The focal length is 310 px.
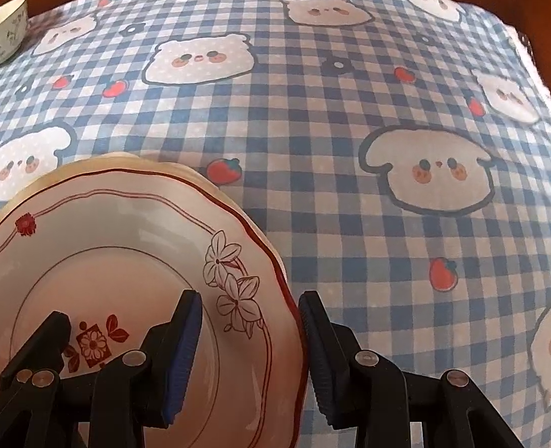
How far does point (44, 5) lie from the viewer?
1.014 feet

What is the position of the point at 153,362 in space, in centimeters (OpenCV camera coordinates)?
(-3.3, 3.8, 7.4)

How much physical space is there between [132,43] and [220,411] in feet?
1.09

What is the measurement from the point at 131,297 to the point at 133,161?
0.224 feet

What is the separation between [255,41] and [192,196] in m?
0.20

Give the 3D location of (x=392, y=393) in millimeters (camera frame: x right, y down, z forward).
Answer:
(30, 41, 64)

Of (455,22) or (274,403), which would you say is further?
(455,22)

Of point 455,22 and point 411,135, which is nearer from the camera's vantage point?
point 411,135

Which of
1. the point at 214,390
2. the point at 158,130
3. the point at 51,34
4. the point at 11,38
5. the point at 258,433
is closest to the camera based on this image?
the point at 258,433

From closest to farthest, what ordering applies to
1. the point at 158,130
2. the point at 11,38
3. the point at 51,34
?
the point at 158,130 → the point at 11,38 → the point at 51,34

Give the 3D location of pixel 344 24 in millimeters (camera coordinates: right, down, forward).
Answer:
(80, -216, 281)

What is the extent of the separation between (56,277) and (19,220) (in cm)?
3.7

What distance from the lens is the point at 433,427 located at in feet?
0.20

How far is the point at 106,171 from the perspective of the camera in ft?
0.45

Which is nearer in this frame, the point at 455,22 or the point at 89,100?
the point at 89,100

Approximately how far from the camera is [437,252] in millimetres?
182

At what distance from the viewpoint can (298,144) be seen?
20.9cm

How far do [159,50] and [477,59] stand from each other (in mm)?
368

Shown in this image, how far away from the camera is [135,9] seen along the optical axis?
29.6 centimetres

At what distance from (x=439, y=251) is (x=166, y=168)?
17.1cm

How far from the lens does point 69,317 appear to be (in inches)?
5.02

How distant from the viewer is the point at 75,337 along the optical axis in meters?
0.12

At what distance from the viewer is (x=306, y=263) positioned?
176 millimetres
